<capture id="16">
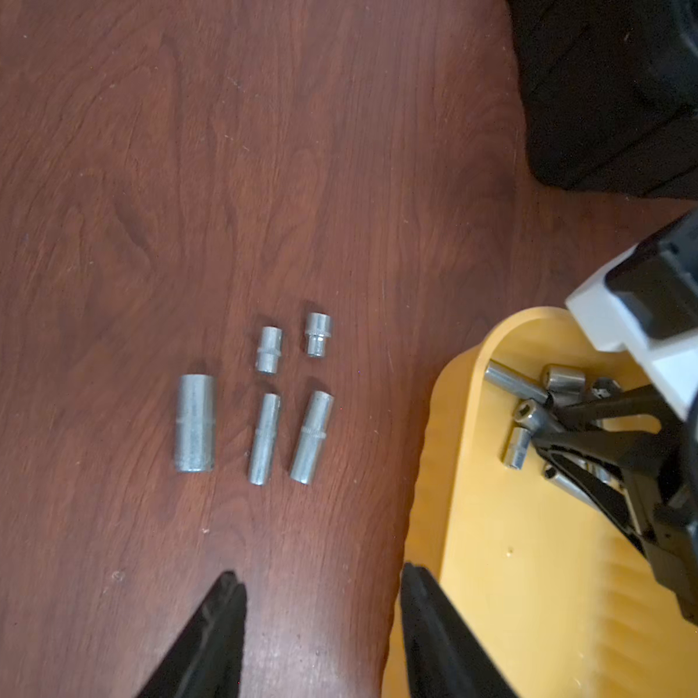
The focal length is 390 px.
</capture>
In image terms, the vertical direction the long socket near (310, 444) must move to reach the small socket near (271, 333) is up.
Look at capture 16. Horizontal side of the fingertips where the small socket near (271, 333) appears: left
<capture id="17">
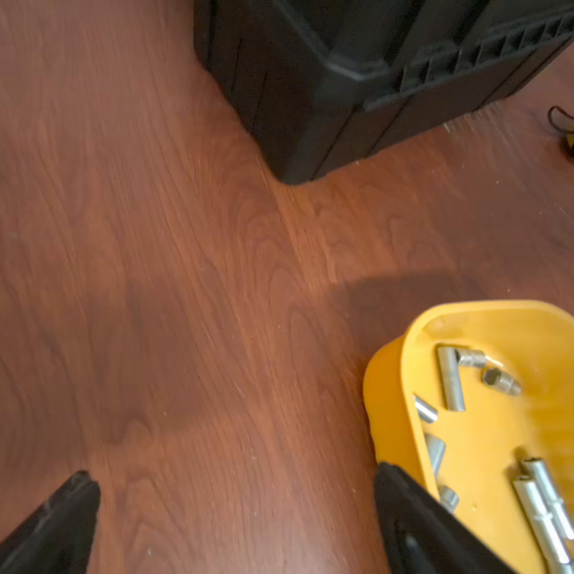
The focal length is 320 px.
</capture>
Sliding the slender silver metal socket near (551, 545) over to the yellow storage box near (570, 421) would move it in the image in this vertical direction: up.
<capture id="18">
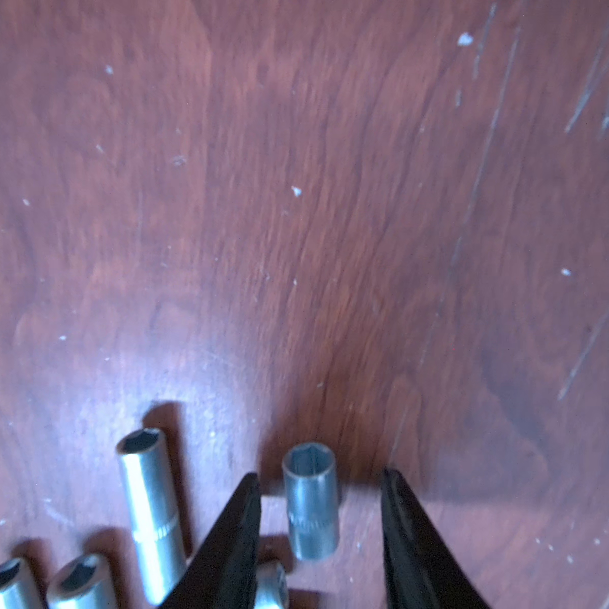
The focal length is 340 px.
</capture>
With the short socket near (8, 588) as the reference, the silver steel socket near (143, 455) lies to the right in the picture.
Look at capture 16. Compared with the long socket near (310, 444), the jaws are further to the right in the image.
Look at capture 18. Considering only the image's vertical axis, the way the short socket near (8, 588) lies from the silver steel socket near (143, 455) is down.
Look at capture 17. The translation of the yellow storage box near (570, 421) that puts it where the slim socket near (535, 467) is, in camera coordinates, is 31 mm left, 30 mm down and 5 mm back.
